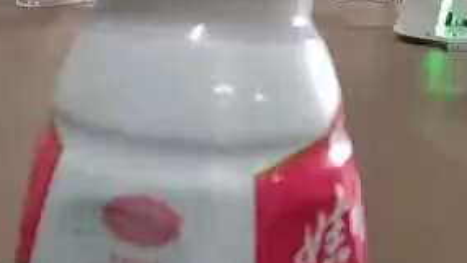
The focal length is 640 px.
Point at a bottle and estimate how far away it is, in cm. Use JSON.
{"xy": [190, 222], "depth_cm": 8.3}
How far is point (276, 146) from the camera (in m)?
0.088
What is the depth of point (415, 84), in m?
0.873
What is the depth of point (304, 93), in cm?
9.2
